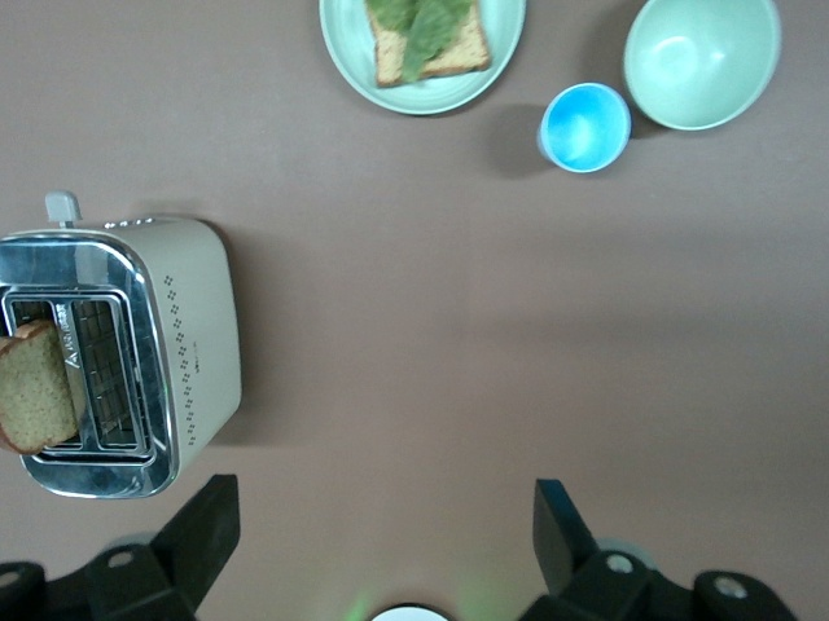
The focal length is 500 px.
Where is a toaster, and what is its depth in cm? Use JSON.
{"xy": [136, 291], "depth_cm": 42.1}
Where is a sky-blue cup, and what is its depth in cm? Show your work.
Position in the image: (586, 123)
Edges: (565, 169), (606, 86)
Size in the image = √((606 - 565)² + (169 - 86)²) = 93 px
Real size ≈ 8.7 cm
Depth = focal length · real size / size in the image = 500 · 8.7 / 93 = 46.8 cm
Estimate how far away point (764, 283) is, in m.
0.563
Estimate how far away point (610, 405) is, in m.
0.609
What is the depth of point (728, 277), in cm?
56.3
